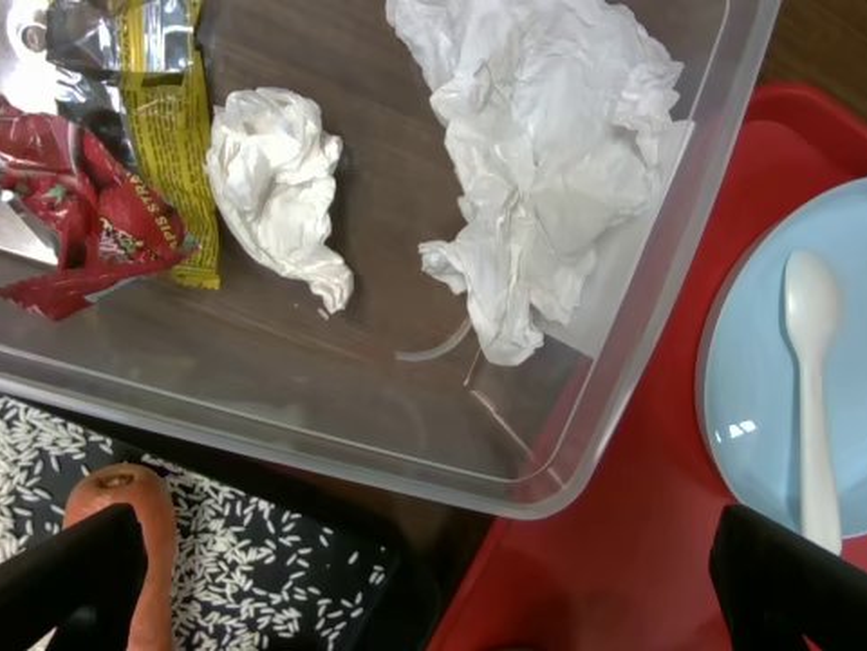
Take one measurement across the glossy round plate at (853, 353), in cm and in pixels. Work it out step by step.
Actual size ≈ 18.2 cm
Opposite edges: (853, 183), (853, 534)
Size in the image = 534 − 183 = 351 px
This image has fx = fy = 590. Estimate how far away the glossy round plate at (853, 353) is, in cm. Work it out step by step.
Distance from the camera = focal length × actual size / size in the image = 590 × 18.2 / 351 = 30.6 cm
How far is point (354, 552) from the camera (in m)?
0.273
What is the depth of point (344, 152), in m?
0.243
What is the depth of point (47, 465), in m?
0.239
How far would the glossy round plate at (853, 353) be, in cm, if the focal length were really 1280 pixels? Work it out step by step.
Distance from the camera = focal length × actual size / size in the image = 1280 × 18.2 / 351 = 66.4 cm
